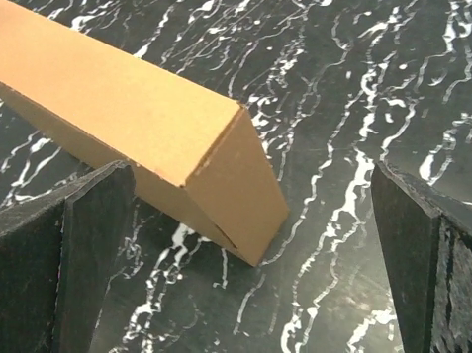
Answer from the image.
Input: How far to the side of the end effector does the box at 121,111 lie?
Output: left: 8.3 centimeters
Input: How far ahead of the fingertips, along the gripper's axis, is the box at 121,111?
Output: approx. 9.1 centimeters
